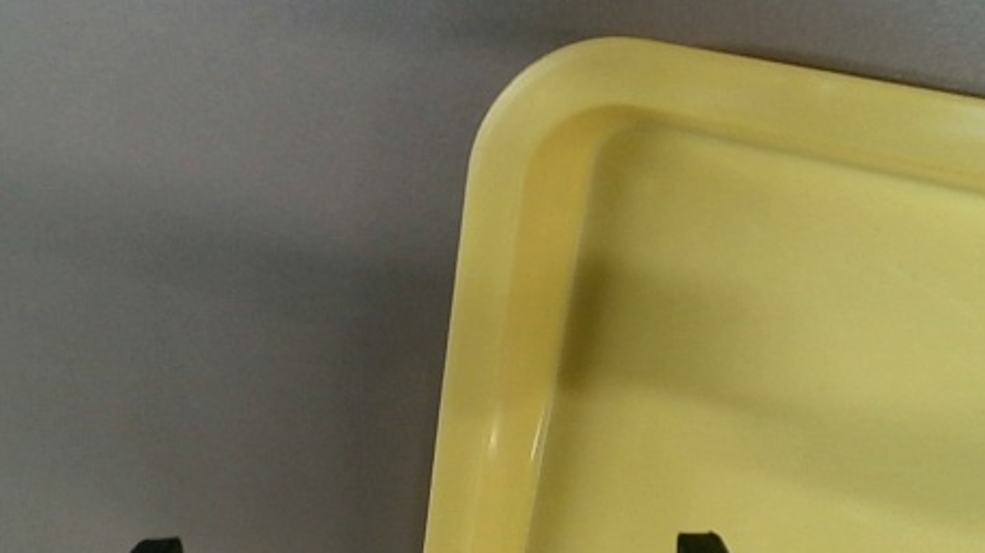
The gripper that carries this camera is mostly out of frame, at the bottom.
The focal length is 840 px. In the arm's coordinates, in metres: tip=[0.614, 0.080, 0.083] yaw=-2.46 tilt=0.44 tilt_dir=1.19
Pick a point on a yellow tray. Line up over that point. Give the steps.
Yellow tray: pixel (833, 319)
Spot straight below the gripper: (553, 375)
Gap right in the image ≈ 0.070 m
Gap up in the image ≈ 0.026 m
Image right, in the arm's axes = (cos(yaw), sin(yaw)) = (cos(-2.46), sin(-2.46)) = (-0.777, -0.630)
Image up, in the arm's axes = (-sin(yaw), cos(yaw)) = (0.630, -0.777)
Move = gap right × image right + gap up × image up = 0.070 × (-0.777, -0.630) + 0.026 × (0.630, -0.777) = (-0.038, -0.064) m
New position = tip + move = (0.614, 0.080) + (-0.038, -0.064) = (0.576, 0.016) m
Length of the move = √((-0.038)² + (-0.064)²) = 0.074 m
Lined up before the move (within 0.02 m)? 0.074 ≥ 0.02, so no
